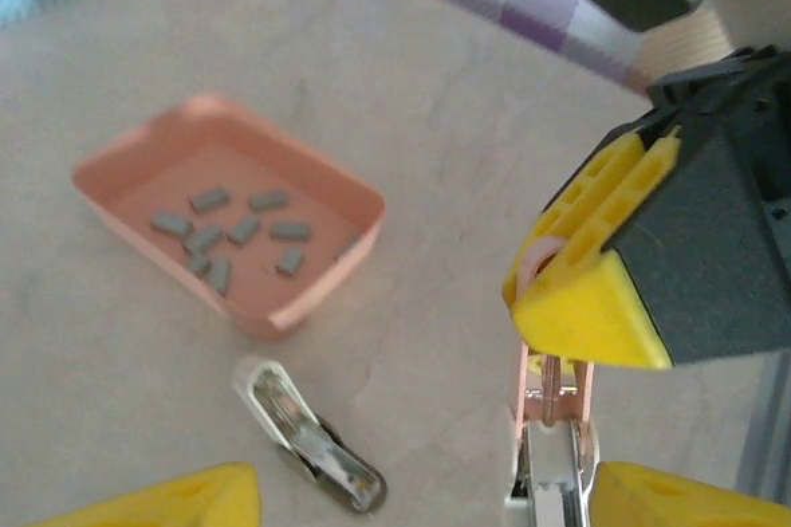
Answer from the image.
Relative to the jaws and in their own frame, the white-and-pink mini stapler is 0.040 m to the right, 0.054 m down and 0.045 m forward.
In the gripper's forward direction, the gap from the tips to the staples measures 0.293 m.
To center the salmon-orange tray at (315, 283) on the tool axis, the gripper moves 0.065 m to the left and 0.066 m down.
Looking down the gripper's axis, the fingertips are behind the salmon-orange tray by 0.226 m.
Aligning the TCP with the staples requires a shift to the left.
